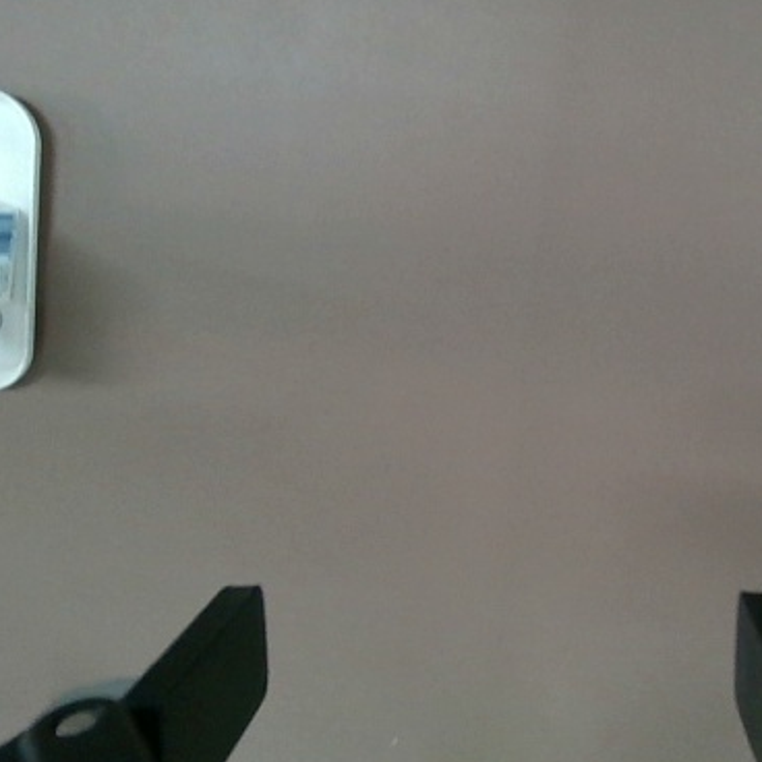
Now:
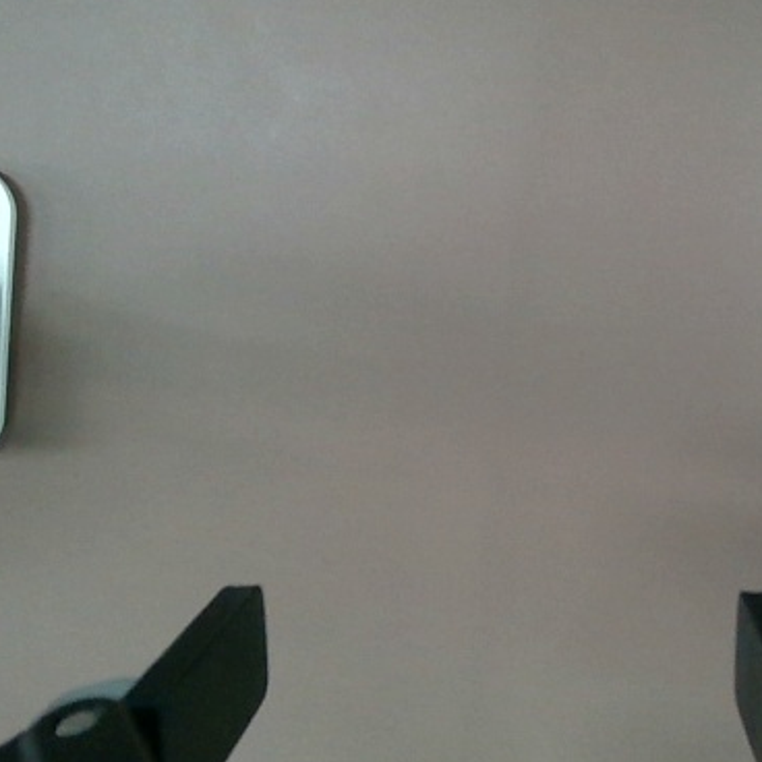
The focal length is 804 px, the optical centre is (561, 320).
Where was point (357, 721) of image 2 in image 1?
[382, 658]
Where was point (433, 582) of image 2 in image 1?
[460, 522]
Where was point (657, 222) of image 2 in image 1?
[694, 157]
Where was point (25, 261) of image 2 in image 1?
[51, 192]
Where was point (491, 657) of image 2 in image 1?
[517, 598]
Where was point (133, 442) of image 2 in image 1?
[160, 376]
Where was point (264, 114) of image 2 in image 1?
[290, 42]
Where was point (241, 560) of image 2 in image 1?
[268, 496]
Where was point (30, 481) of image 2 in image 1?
[59, 414]
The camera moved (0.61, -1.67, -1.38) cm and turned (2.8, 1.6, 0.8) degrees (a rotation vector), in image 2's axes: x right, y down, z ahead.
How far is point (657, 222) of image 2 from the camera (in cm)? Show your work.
In image 1: (694, 157)
Lens distortion: small
With the camera's turn undone = (694, 157) rotated by (-2.8, -1.6, -0.8) degrees = (668, 196)
Parallax in y = 196 − 222 = -26 px
Pixels from centre = 196 − 320 = -124 px
Depth = (focal length × move down − pixels from centre × move ahead) ÷ parallax = (804 × (-1.67) − (-124) × (-1.38)) ÷ (-26) = (-1342.68 − 171.12) ÷ (-26) = -1513.8 ÷ (-26) = 58.2 cm
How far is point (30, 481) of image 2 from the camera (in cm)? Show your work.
In image 1: (59, 414)
Lens distortion: too large to triangulate
Estimated depth ≈ 60.9 cm
